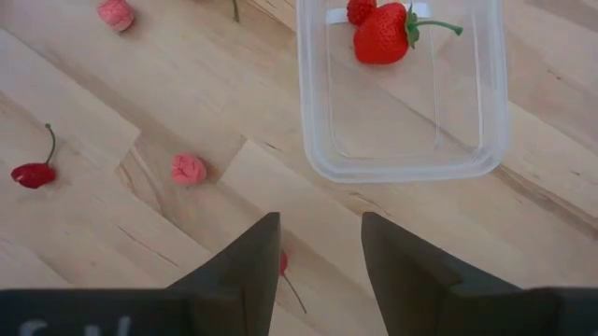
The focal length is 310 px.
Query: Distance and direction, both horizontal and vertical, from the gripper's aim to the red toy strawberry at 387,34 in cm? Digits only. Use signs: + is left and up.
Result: (-5.1, +7.0)
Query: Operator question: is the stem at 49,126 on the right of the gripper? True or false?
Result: False.
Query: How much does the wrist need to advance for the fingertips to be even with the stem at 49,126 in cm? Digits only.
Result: 16.2
